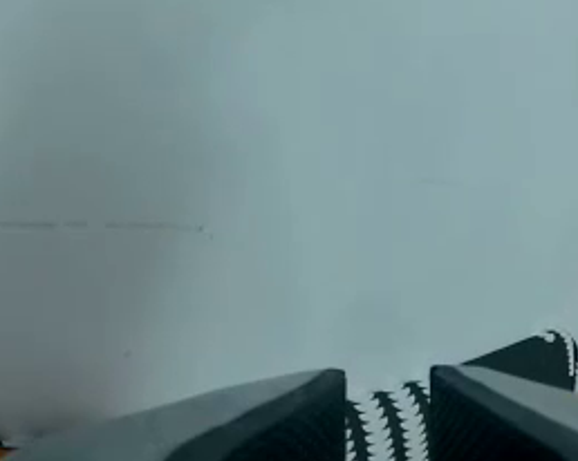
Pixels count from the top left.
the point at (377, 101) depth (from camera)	44.2cm
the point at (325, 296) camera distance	47.9cm
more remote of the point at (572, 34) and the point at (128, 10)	The point at (572, 34)
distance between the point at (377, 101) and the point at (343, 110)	5.5cm
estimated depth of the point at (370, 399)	51.6cm
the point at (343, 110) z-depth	43.3cm
